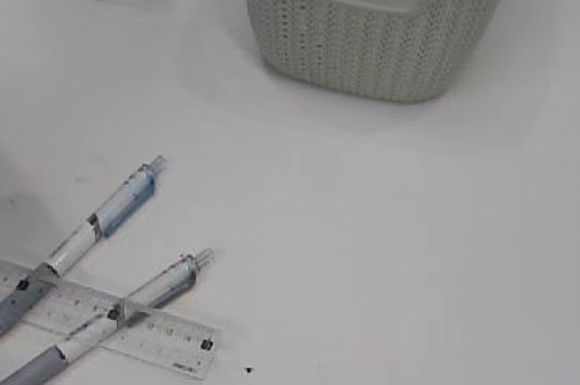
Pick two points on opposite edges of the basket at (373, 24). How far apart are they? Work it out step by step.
True span ≈ 13.4 cm
Edge pixels: (252, 26), (487, 26)
Apparent span = 487 - 252 = 235 px
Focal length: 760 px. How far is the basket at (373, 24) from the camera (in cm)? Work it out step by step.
Distance = focal length * true span / apparent span = 760 * 13.4 / 235 = 43.3 cm
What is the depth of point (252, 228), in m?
0.422
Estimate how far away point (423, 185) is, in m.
0.439
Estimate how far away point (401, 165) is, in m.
0.446
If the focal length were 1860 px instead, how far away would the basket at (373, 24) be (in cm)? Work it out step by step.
Distance = focal length * true span / apparent span = 1860 * 13.4 / 235 = 106.1 cm
